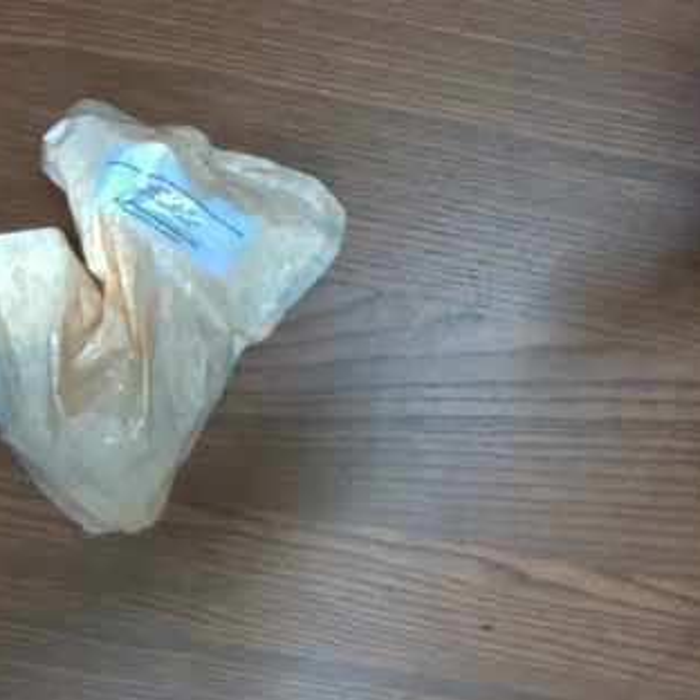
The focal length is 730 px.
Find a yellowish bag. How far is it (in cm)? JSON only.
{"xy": [93, 348], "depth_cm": 30.1}
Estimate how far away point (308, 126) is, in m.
0.363
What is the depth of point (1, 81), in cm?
35.3
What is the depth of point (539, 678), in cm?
38.9
